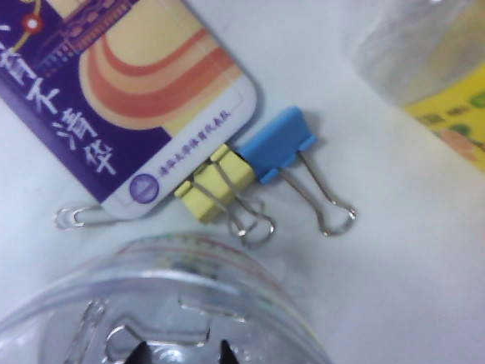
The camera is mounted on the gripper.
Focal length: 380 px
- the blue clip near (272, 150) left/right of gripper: Right
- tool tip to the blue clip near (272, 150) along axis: 2.5 inches
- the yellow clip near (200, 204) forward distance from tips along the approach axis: 2.0 inches
